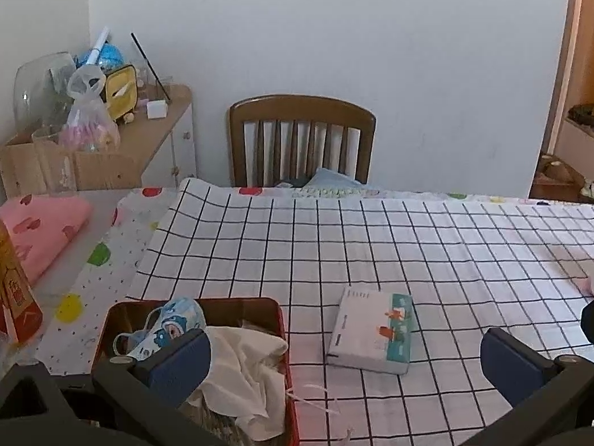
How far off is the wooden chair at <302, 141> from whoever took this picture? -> 132.9 centimeters
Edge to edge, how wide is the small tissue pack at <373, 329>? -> 8.5 centimeters
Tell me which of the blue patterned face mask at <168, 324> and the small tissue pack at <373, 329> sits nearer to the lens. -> the blue patterned face mask
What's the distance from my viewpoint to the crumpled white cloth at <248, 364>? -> 32.3 centimeters
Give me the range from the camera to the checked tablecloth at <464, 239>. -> 66.7 centimeters
